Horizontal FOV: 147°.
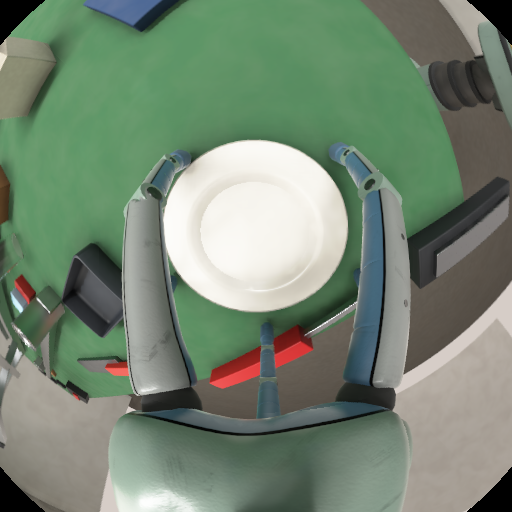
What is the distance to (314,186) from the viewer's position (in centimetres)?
14.0

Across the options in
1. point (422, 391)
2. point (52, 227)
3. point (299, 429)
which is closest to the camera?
point (299, 429)

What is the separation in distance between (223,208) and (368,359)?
0.148 metres

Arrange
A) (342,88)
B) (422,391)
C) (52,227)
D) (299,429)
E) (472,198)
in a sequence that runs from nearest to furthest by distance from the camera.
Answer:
(299,429) < (342,88) < (472,198) < (52,227) < (422,391)

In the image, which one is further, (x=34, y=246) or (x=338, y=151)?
(x=34, y=246)

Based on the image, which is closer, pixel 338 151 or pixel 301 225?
pixel 338 151

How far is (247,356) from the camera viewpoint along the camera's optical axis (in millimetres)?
256

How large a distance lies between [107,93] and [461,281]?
2.396 m

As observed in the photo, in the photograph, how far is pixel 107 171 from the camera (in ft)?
0.470

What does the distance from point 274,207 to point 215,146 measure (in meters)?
0.069

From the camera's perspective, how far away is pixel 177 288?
208 millimetres

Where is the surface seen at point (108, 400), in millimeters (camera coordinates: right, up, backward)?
(-2726, -2670, -2273)

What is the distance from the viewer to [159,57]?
0.307 ft

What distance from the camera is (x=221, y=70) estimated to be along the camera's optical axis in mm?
106

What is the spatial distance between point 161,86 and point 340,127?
0.495 ft

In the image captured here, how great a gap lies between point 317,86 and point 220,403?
3.152 metres

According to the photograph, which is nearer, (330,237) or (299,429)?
(299,429)

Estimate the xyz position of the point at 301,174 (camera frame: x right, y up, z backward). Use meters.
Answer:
(0.033, 0.060, -0.136)

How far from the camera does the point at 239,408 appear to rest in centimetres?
236.1

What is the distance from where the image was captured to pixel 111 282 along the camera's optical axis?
0.574 feet

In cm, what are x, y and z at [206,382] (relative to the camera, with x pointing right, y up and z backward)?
(-55.9, -142.8, -189.7)

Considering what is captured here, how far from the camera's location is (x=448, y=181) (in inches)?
5.32

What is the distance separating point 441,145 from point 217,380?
42.0cm
